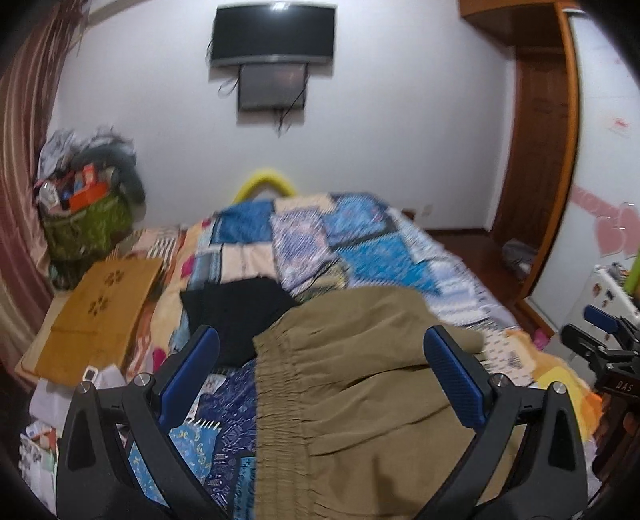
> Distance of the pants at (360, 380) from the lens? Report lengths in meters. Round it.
about 0.30 meters
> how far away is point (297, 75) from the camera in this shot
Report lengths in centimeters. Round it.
about 114 centimeters
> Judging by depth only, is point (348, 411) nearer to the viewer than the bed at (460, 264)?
yes
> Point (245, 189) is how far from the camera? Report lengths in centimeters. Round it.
about 149 centimeters
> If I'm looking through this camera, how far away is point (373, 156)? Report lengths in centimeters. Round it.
about 158 centimeters
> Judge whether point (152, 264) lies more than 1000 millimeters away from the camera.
no
